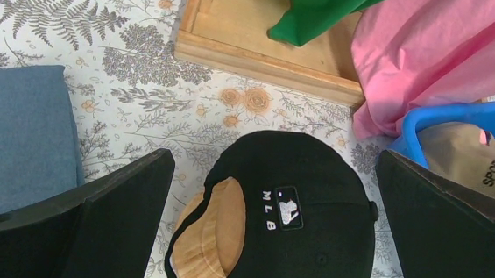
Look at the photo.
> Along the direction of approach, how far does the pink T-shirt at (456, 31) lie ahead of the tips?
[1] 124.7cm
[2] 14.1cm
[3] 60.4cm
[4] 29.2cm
4
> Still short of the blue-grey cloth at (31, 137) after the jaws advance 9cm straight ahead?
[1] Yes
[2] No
1
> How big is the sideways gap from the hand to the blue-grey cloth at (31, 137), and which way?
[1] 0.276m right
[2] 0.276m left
2
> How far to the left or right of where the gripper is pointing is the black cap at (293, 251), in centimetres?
1.1cm right
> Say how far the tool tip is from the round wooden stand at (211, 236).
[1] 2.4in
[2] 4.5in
2
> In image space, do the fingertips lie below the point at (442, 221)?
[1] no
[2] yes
1
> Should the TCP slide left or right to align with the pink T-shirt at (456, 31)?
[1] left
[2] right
2
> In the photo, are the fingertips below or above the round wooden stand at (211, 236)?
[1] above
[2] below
1
